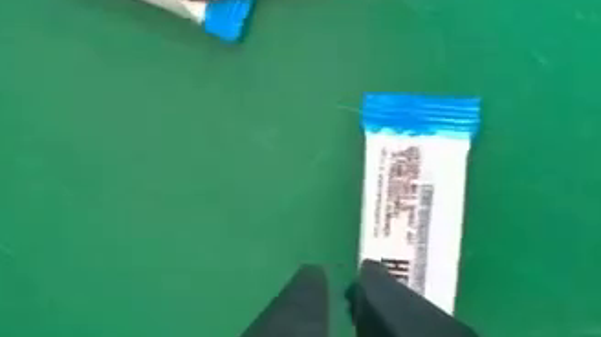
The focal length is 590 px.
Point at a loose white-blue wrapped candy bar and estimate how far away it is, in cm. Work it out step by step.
Location: (415, 202)
Edge pixels: (364, 200), (465, 206)
Size in pixels = sqrt((465 - 364)**2 + (206 - 200)**2) = 101 px
Real size ~ 2.8 cm
Depth = focal length * real size / size in pixels = 590 * 2.8 / 101 = 16.4 cm
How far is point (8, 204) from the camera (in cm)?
21.9
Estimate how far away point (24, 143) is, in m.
0.22
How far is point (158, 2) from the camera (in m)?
0.19
